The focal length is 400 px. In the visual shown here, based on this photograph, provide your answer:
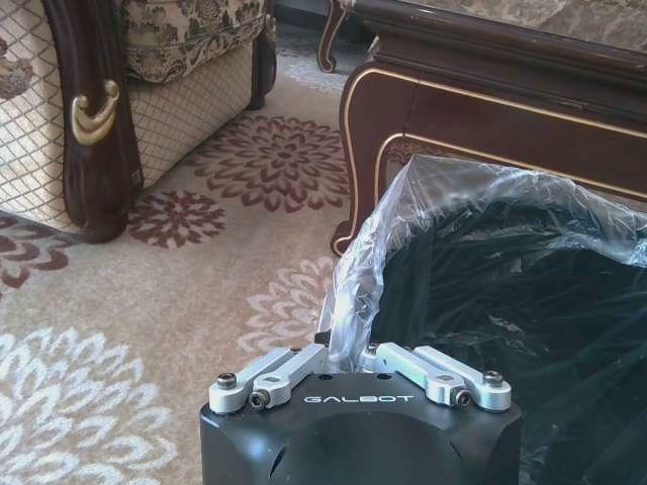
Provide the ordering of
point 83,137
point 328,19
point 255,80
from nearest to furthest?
point 83,137 → point 255,80 → point 328,19

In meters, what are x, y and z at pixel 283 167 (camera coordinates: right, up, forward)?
(-0.119, 0.237, 1.157)

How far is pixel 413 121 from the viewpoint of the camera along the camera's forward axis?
66.9cm

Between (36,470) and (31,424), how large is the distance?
2.60 inches

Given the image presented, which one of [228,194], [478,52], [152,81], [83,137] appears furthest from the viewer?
[228,194]

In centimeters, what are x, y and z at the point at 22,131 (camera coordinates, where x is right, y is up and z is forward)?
(-48.2, 18.7, 63.0)

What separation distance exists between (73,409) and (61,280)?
27.2cm

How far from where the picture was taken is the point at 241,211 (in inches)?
38.17

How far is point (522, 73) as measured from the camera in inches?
22.78

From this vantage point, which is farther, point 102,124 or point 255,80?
point 255,80

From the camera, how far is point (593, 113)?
1.929 ft

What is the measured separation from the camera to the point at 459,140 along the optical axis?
0.669 m

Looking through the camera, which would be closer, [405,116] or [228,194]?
[405,116]

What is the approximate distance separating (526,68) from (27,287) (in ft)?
2.947

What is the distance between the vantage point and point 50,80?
599 millimetres

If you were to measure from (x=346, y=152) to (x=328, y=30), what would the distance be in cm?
131.1

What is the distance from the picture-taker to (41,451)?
20.41 inches

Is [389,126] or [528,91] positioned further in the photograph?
[389,126]

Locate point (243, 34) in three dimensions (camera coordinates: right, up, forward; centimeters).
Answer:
(-20.4, 53.7, 99.1)

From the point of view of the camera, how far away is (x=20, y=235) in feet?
2.616

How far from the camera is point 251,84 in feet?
4.259

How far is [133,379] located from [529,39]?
2.466 feet

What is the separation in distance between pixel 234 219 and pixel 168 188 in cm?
20.4
